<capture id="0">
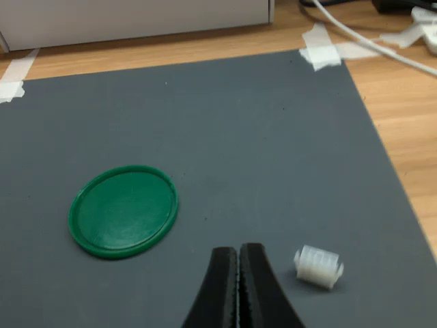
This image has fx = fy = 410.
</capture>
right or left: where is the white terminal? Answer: Right
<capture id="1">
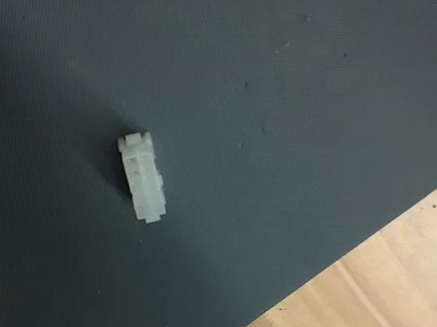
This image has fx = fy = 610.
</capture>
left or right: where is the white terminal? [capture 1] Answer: Left
